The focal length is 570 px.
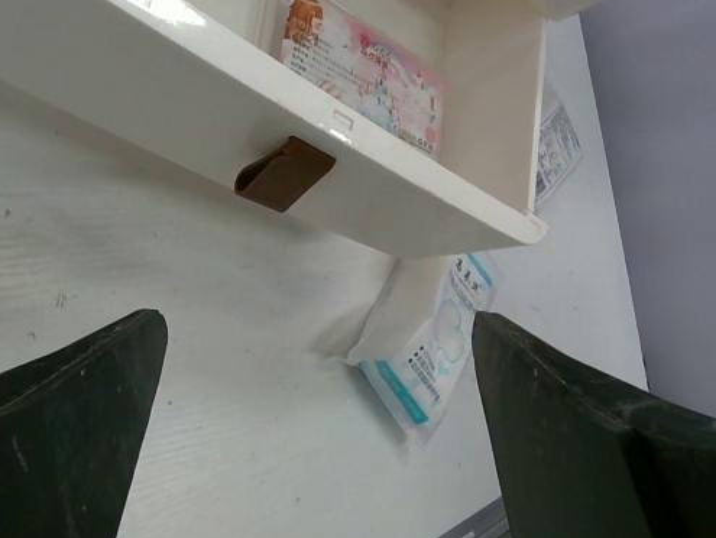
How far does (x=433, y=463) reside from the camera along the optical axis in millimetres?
419

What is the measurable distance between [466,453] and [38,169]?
0.356 meters

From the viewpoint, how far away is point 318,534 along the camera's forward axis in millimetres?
341

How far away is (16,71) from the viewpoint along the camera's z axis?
181 mm

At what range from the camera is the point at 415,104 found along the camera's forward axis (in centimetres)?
29.6

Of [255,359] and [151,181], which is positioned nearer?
[151,181]

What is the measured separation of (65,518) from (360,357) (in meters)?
0.259

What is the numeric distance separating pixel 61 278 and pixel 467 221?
0.616 ft

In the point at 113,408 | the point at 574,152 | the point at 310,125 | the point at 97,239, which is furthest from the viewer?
the point at 574,152

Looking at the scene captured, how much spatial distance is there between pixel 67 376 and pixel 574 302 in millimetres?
578

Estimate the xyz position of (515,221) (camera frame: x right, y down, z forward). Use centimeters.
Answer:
(7.2, -2.2, 26.1)

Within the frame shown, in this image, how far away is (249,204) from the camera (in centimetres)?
33.6

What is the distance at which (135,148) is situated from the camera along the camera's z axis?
11.47 inches

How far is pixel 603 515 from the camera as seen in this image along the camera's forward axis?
0.078 meters

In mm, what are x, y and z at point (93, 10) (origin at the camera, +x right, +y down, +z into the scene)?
(-70, -68, 145)

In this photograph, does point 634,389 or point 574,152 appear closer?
point 634,389

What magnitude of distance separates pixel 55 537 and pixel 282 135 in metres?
0.136

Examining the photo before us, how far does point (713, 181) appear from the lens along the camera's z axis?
686 millimetres

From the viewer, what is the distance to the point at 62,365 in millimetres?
102

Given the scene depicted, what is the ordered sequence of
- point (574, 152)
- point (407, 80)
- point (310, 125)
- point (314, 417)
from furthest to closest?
point (574, 152) → point (314, 417) → point (407, 80) → point (310, 125)

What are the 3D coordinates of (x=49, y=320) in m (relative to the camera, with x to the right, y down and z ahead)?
(-0.141, 0.023, 0.253)

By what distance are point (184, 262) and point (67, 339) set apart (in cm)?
7.1

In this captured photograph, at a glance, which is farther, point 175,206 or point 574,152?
point 574,152
